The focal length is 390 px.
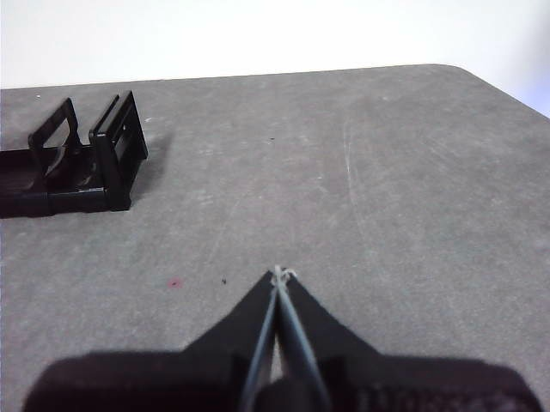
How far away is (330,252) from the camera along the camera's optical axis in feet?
1.019

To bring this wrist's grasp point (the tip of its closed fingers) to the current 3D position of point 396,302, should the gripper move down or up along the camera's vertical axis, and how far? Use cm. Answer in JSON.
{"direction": "down", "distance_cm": 4.2}

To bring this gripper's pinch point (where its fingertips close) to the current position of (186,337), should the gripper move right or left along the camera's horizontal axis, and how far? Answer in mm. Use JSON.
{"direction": "left", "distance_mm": 61}

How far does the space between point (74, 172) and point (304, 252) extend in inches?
10.51

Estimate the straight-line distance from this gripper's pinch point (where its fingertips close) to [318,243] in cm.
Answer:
19.0

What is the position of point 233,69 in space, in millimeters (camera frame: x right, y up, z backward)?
(-89, 248, -713)

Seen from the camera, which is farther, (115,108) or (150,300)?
(115,108)

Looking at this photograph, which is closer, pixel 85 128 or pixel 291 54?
pixel 85 128

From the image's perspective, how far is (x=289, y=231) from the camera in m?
0.335

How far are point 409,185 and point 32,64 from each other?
675mm

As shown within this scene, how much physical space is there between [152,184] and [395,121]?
1.071 feet

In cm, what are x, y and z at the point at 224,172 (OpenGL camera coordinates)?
(-6.2, 3.5, -42.1)

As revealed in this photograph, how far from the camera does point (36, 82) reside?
696mm

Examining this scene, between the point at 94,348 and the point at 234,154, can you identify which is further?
the point at 234,154

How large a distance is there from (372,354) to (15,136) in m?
0.592

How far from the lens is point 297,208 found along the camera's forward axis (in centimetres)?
36.3

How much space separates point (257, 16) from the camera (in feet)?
2.183

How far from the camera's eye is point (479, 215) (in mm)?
345

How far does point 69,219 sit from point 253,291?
311 millimetres

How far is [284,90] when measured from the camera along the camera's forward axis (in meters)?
0.651

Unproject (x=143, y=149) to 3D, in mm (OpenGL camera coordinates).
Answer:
(-161, 64, -450)

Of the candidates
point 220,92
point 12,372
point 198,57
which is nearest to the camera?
point 12,372

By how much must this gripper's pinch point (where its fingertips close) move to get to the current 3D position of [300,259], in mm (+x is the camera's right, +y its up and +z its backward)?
(15, -17, -171)

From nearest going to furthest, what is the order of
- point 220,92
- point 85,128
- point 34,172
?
point 34,172 → point 85,128 → point 220,92

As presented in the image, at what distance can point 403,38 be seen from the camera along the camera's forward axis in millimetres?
699

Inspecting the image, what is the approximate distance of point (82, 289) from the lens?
0.284m

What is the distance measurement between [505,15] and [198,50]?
54.7 centimetres
